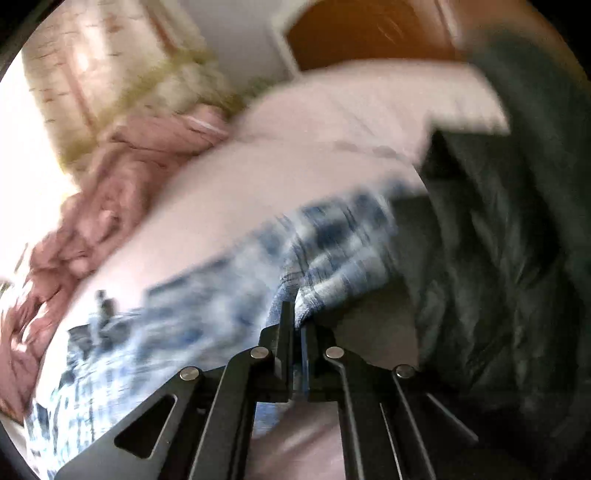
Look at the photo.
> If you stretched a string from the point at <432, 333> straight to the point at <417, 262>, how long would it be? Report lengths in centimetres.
Around 3.8 centimetres, point to point.
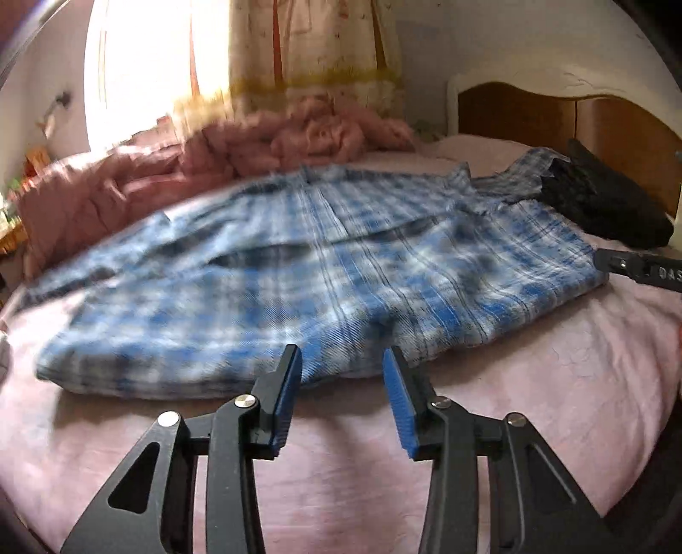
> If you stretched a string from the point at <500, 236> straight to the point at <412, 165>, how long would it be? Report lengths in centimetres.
Around 51.6 centimetres, point to point.
